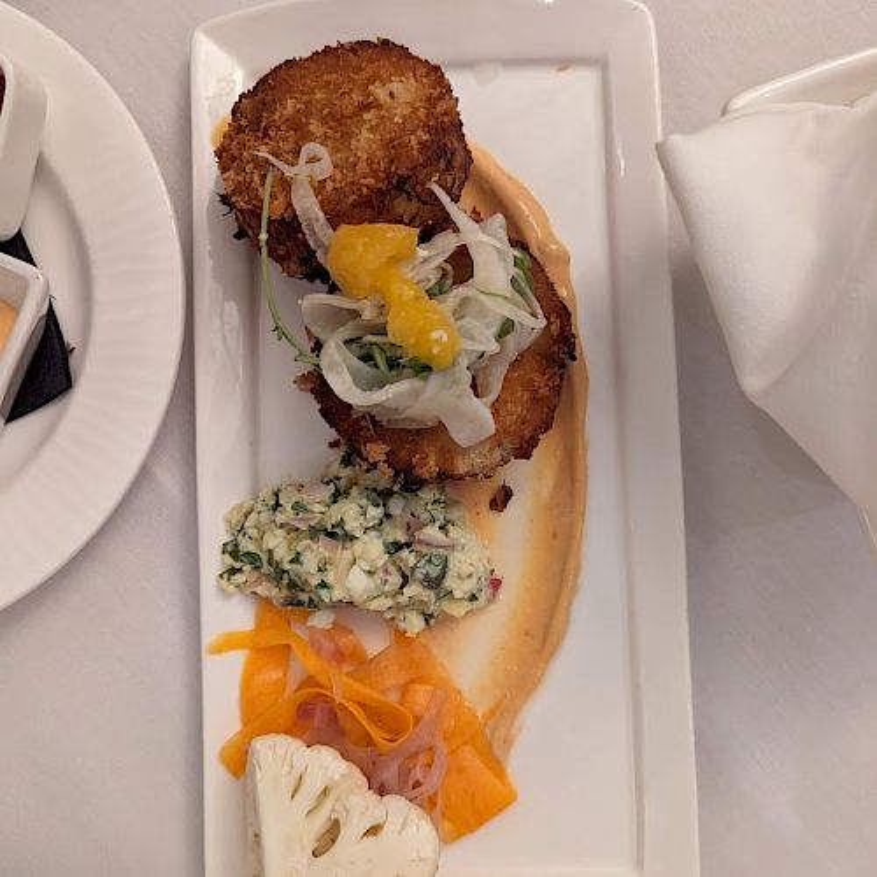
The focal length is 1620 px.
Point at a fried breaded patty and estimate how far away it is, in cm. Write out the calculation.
Position in the image: (509, 406)
Edge pixels: (362, 455), (572, 360)
Apparent span = sqrt((572 - 362)^2 + (455 - 360)^2) = 230 px
Actual span: about 6.3 cm
Distance = focal length * actual span / apparent span = 1620 * 6.3 / 230 = 44.4 cm
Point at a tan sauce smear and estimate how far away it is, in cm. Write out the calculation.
Position in the image: (535, 507)
Edge pixels: (504, 755), (525, 186)
Apparent span = sqrt((525 - 504)^2 + (755 - 186)^2) = 569 px
Actual span: about 16.1 cm
Distance = focal length * actual span / apparent span = 1620 * 16.1 / 569 = 45.8 cm
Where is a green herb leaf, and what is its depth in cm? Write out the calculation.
Position in the image: (269, 285)
Edge pixels: (269, 169), (297, 360)
Apparent span = sqrt((297 - 269)^2 + (360 - 169)^2) = 193 px
Actual span: about 5.1 cm
Distance = focal length * actual span / apparent span = 1620 * 5.1 / 193 = 42.8 cm
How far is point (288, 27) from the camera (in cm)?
46.2
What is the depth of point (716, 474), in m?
0.462
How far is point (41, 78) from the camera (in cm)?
46.3
